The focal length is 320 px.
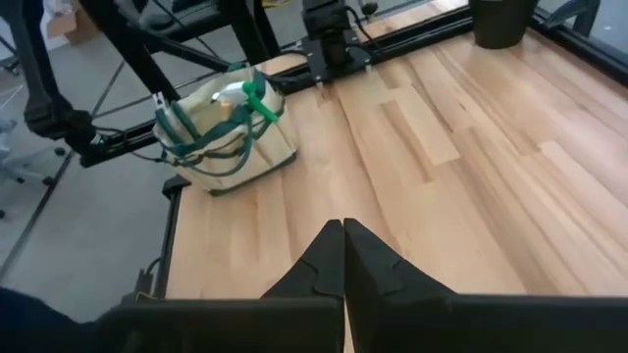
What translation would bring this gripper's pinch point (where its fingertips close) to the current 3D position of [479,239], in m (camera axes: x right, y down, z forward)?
(0.191, 0.055, 0.268)

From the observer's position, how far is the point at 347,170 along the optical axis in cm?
50.8

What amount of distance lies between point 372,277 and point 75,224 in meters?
2.436

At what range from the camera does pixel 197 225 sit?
0.527 m

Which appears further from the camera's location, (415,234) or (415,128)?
(415,128)

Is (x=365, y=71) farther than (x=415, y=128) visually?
Yes

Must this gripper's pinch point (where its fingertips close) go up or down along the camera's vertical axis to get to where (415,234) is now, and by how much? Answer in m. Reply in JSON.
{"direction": "down", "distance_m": 0.054}

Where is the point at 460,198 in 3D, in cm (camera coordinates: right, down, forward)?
(19.8, 2.7, 41.9)

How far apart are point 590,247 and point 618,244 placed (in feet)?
0.083

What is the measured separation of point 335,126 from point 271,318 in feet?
1.841

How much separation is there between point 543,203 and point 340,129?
12.63 inches

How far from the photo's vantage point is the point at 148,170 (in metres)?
2.119

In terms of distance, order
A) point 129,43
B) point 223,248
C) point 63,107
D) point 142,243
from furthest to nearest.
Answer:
point 142,243
point 63,107
point 129,43
point 223,248

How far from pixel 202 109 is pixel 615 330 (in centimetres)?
54.3

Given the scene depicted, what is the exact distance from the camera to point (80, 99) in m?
3.259

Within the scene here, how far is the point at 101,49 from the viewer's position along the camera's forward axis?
4.136 m

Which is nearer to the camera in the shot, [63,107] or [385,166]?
[385,166]

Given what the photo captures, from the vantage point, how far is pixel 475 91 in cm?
53.7

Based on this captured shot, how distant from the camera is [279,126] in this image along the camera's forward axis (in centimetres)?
49.3

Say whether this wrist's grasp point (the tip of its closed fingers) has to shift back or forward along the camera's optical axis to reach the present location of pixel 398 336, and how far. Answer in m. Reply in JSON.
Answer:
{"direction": "back", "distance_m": 0.054}

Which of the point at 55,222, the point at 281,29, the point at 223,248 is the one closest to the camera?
the point at 223,248

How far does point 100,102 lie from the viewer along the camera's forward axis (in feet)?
9.936

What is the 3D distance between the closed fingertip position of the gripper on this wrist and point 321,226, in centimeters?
34.9

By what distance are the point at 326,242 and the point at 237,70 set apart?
49.3 centimetres

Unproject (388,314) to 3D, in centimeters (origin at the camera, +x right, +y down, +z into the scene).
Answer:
(1.5, 2.6, 6.0)

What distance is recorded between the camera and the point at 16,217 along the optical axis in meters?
2.213

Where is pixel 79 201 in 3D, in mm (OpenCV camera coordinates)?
(-1549, 156, 2115)
